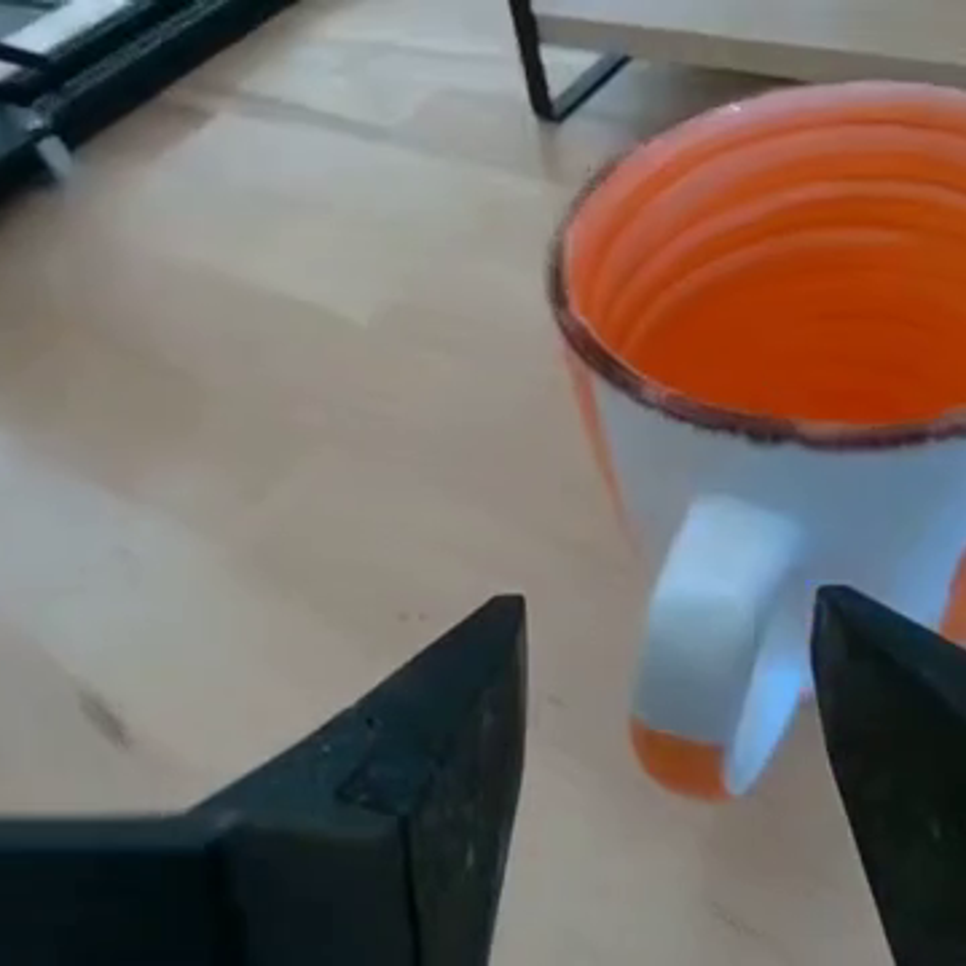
Along the viewing direction, how far away is the handle at pixel x=712, y=631? Give it in centimeters. Roughly is fine.
11
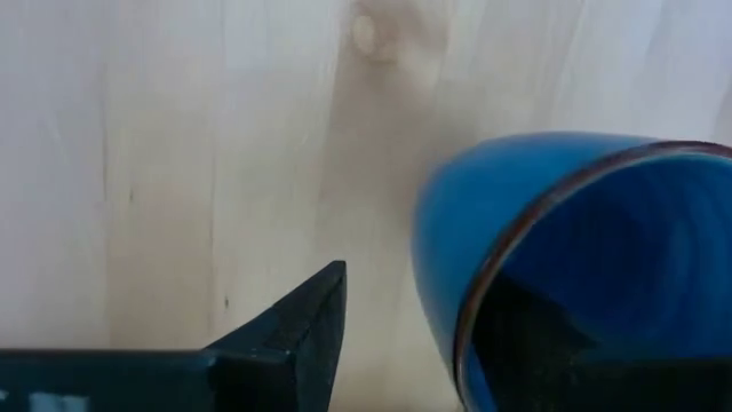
Along the viewing direction, how far away is the mug at pixel x=520, y=337? Give it in centimeters. Roughly is fine.
7
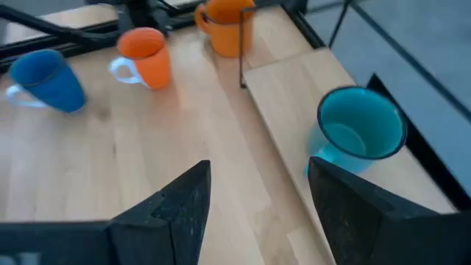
Along the viewing direction, how far away is the mug at pixel x=359, y=132? Give it in centimeters. Roughly is fine.
37
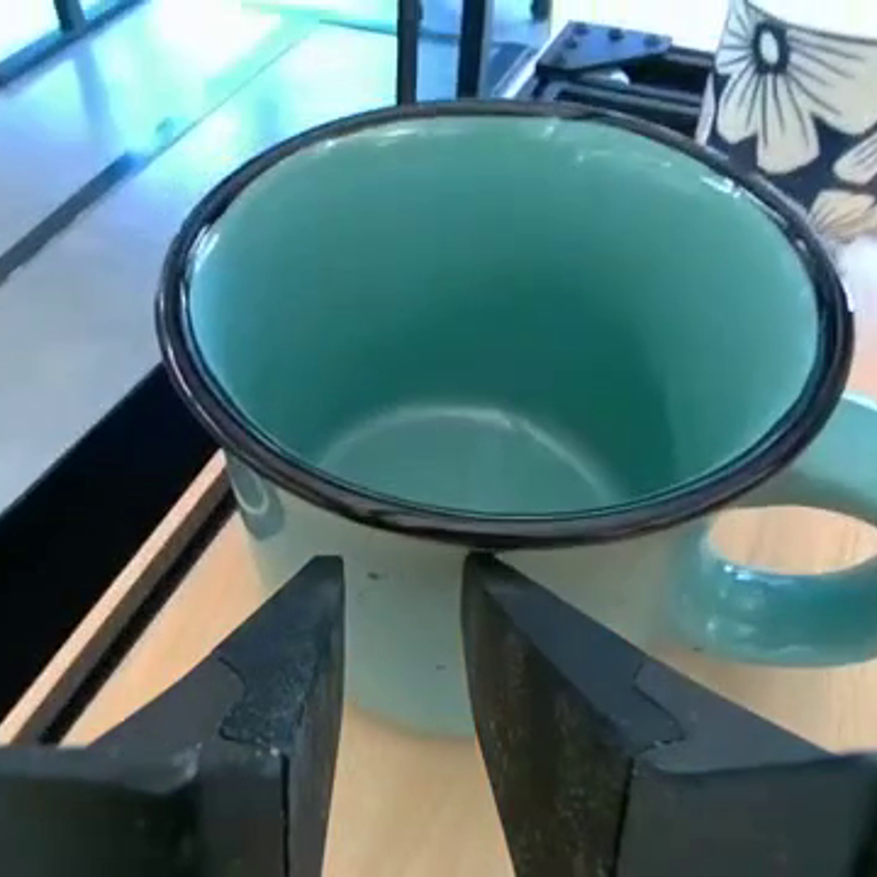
Along the viewing direction, how far away is the handle at pixel x=829, y=549? Give it in centimeters. Roughly is fine.
20
